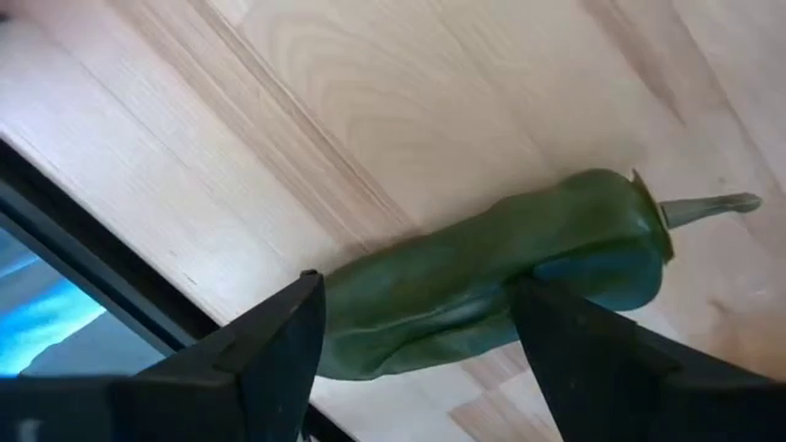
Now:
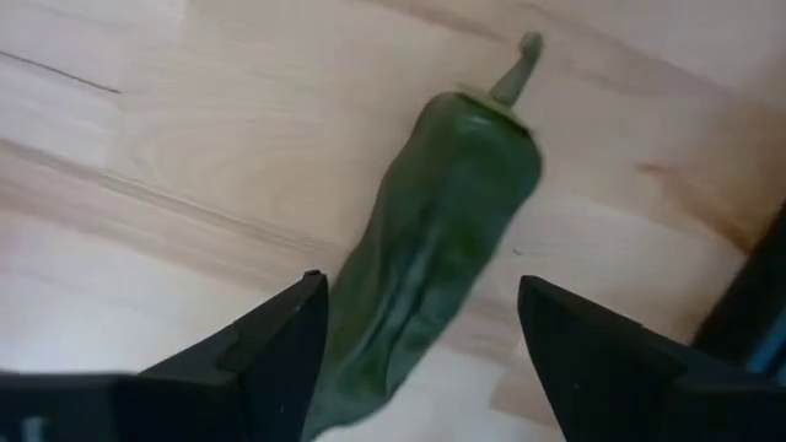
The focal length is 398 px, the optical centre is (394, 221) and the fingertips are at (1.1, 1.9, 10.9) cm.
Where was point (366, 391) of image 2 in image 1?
[359, 362]
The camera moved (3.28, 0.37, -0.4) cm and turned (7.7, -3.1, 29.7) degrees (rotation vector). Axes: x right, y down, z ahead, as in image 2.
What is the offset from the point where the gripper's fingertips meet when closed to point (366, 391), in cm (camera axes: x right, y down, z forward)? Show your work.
Same point in image 1: (359, 362)
Lens distortion: small
Corrected for the turn = (359, 362) rotated by (-7.7, 3.1, -29.7) degrees = (471, 417)
Shift in x = 471 - 366 = 105 px
Pixels from centre = 471 - 394 = 77 px
Depth = (focal length × move right - pixels from centre × move ahead) / shift = (398 × 3.28 - 77 × (-0.4)) / 105 = (1305.44 - (-30.8)) / 105 = 1336.24 / 105 = 12.7 cm
Right of the camera = (x - centre x) × depth / focal length = (366 - 394) × 12.7 / 398 = -0.9 cm
Down from the camera = (y - centre y) × depth / focal length = (391 - 221) × 12.7 / 398 = 5.4 cm
From the fingertips = (right, down, depth) - fingertips = (-0.9, 5.4, 12.7) - (1.1, 1.9, 10.9) = (-2.0, 3.5, 1.8) cm
If I closed now, would that point be between the fingertips? no
